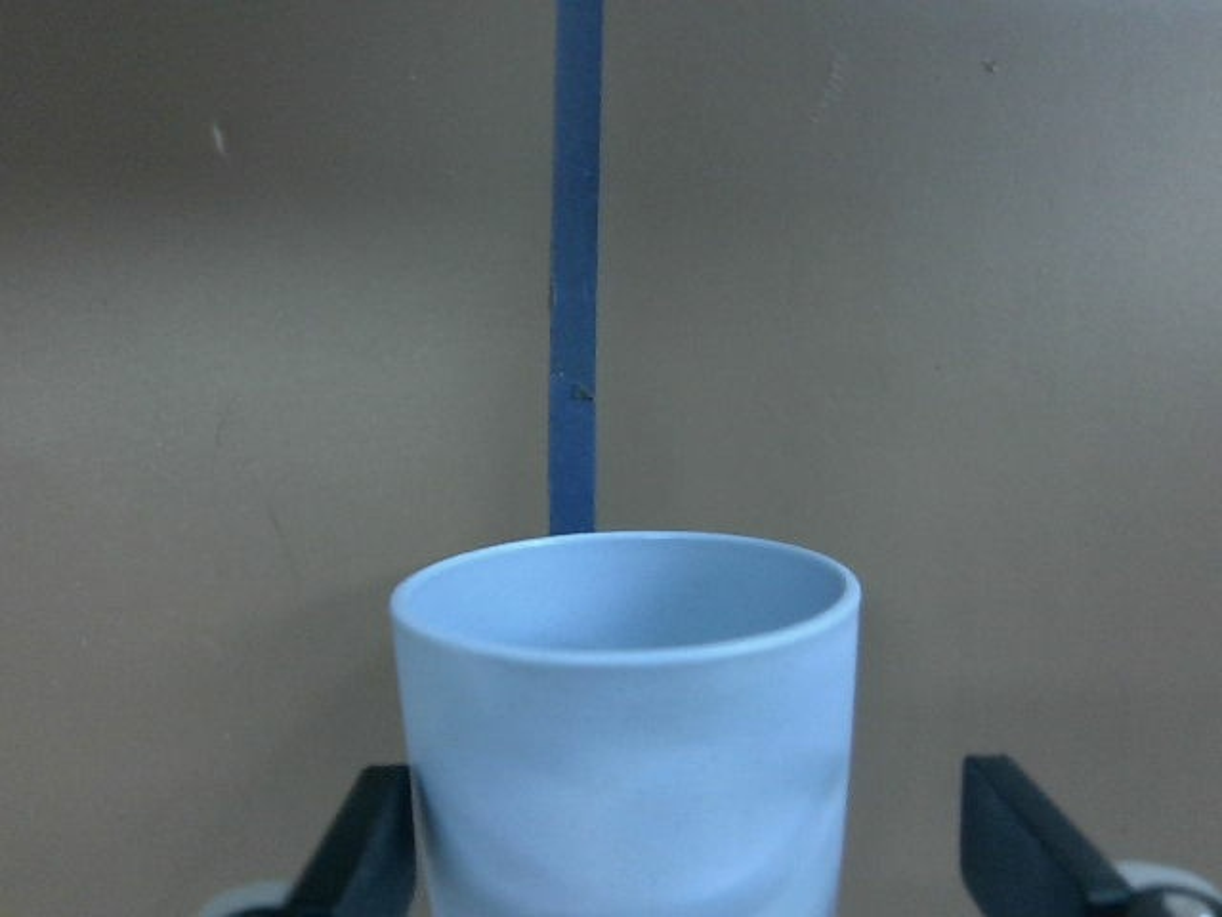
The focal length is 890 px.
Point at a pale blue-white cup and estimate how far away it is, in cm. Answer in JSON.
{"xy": [631, 698], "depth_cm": 12.9}
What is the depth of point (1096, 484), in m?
0.204
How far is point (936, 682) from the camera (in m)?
0.203
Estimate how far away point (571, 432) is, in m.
0.194
